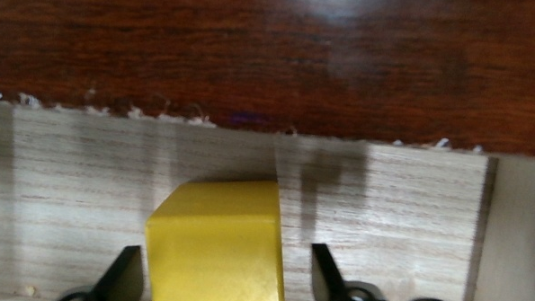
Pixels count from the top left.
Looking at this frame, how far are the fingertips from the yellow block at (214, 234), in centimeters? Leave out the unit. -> 4.4
